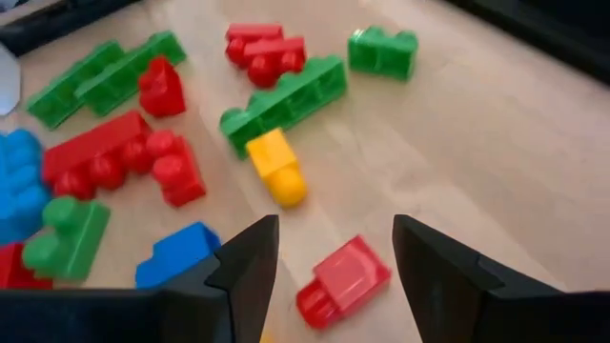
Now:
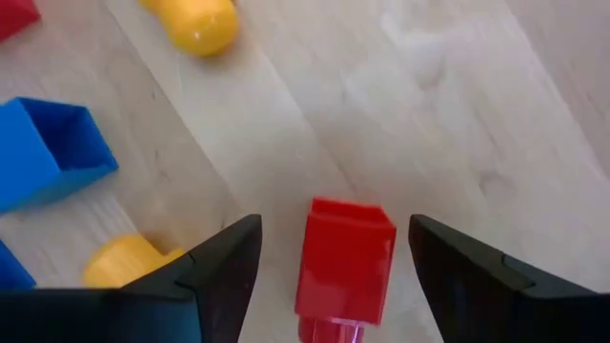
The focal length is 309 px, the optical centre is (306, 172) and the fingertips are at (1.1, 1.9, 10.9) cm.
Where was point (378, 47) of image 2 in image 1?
[381, 201]
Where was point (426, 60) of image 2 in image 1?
[409, 206]
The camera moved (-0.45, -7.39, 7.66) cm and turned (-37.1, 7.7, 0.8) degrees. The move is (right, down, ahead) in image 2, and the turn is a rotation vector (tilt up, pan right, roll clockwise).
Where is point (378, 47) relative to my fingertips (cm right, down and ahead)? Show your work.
Same point in image 1: (381, 201)
Lens distortion: small
Corrected for the turn = (381, 201) rotated by (37.1, -7.7, -0.8) degrees = (344, -18)
Shift in y = -18 − 47 = -65 px
Pixels from centre = -18 − 172 = -190 px
Depth = (focal length × move down − pixels from centre × move ahead) ÷ shift = (309 × (-7.39) − (-190) × 7.66) ÷ (-65) = (-2283.51 − (-1455.4)) ÷ (-65) = -828.11 ÷ (-65) = 12.7 cm
Right of the camera = (x − centre x) × depth ÷ focal length = (378 − 306) × 12.7 ÷ 309 = 3.0 cm
Down from the camera = (y − centre y) × depth ÷ focal length = (47 − 172) × 12.7 ÷ 309 = -5.1 cm
Offset = (right, down, depth) − fingertips = (3.0, -5.1, 12.7) − (1.1, 1.9, 10.9) = (1.9, -7.0, 1.8) cm
Would the fingertips close on that exact spot? no
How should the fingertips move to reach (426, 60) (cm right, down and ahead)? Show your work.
Same point in image 1: (409, 206)
Lens distortion: small
Corrected for the turn = (409, 206) rotated by (37.1, -7.7, -0.8) degrees = (374, -11)
Shift in y = -11 − 60 = -71 px
Pixels from centre = -11 − 172 = -183 px
Depth = (focal length × move down − pixels from centre × move ahead) ÷ shift = (309 × (-7.39) − (-183) × 7.66) ÷ (-71) = (-2283.51 − (-1401.78)) ÷ (-71) = -881.73 ÷ (-71) = 12.4 cm
Right of the camera = (x − centre x) × depth ÷ focal length = (426 − 306) × 12.4 ÷ 309 = 4.8 cm
Down from the camera = (y − centre y) × depth ÷ focal length = (60 − 172) × 12.4 ÷ 309 = -4.5 cm
Offset = (right, down, depth) − fingertips = (4.8, -4.5, 12.4) − (1.1, 1.9, 10.9) = (3.7, -6.4, 1.5) cm
Would the fingertips close on that exact spot? no
